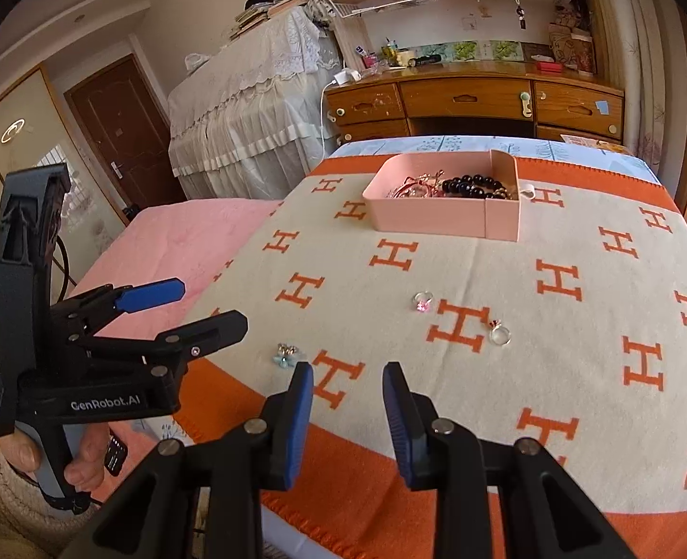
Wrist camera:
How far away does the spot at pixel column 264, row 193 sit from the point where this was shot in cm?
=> 160.6
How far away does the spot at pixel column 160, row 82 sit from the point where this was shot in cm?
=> 217.7
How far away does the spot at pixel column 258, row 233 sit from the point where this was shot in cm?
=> 44.8
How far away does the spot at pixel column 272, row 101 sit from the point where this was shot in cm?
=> 115.8
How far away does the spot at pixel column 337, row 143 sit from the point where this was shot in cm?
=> 126.7
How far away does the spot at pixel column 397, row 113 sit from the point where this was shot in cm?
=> 101.5
